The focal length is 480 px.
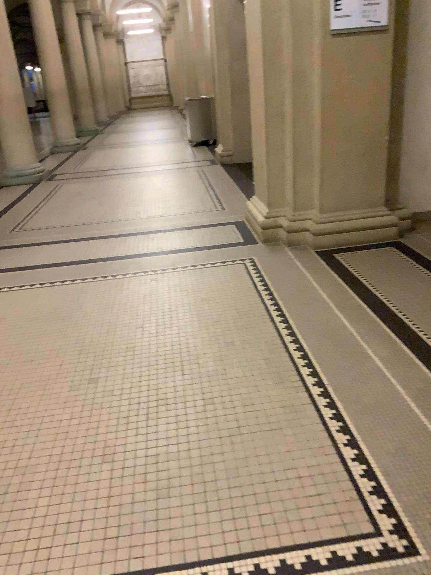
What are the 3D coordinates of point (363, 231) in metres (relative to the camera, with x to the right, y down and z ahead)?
(1.23, -0.41, 3.96)

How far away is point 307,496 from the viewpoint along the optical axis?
65.4 inches

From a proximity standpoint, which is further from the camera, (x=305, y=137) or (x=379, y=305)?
(x=305, y=137)

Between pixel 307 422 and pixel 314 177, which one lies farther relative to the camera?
pixel 314 177

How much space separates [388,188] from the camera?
4.14 metres

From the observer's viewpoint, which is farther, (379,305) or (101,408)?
(379,305)

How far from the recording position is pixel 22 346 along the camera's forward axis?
2.85 metres

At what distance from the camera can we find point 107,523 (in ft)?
5.34

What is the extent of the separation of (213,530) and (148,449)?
18.9 inches

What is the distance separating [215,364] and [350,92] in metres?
2.37

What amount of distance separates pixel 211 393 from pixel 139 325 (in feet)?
2.83

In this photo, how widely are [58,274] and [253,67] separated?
2.37 meters

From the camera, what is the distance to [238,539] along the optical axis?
152 cm

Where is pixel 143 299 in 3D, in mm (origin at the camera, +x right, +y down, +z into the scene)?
(-492, 122, 3324)

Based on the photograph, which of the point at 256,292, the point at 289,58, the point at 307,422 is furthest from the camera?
the point at 289,58

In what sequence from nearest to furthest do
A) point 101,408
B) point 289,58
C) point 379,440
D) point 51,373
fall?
1. point 379,440
2. point 101,408
3. point 51,373
4. point 289,58

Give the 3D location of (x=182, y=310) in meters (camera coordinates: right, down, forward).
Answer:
(-0.21, 0.19, 3.11)

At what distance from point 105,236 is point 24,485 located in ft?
10.6

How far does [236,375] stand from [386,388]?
705 millimetres

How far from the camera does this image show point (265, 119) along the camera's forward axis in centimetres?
416

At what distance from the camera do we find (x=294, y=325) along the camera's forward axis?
2.79 meters

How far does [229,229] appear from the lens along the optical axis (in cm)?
464

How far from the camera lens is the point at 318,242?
13.0 feet
